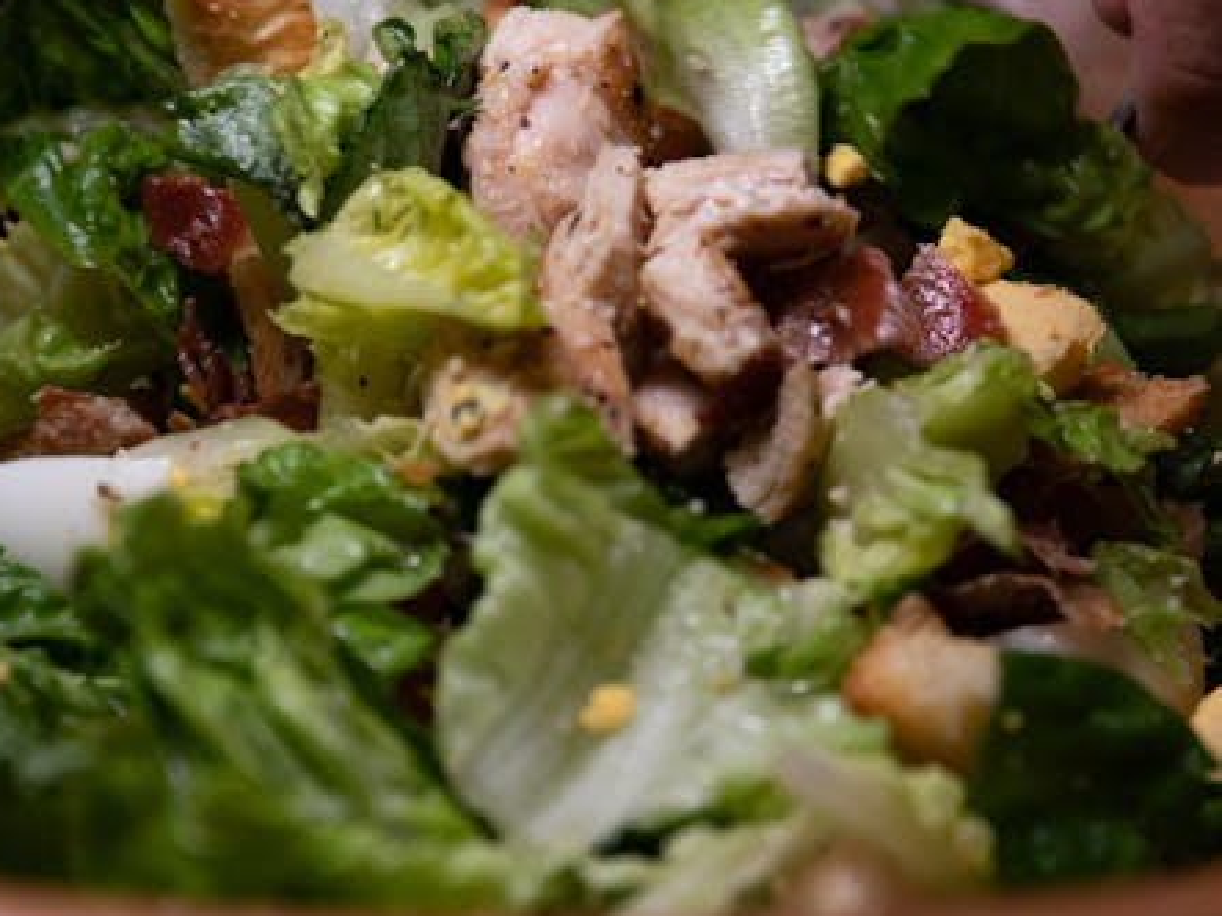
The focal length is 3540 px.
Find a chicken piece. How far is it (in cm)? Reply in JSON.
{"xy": [599, 288], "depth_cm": 45.5}
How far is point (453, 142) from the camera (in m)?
0.496
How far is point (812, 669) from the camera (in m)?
0.429
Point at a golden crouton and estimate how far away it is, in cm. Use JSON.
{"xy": [925, 685], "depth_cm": 42.1}
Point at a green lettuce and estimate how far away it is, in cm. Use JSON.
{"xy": [657, 666], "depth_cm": 42.7}
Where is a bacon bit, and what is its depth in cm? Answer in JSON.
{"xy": [81, 423], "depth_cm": 49.1}
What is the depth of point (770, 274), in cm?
47.2
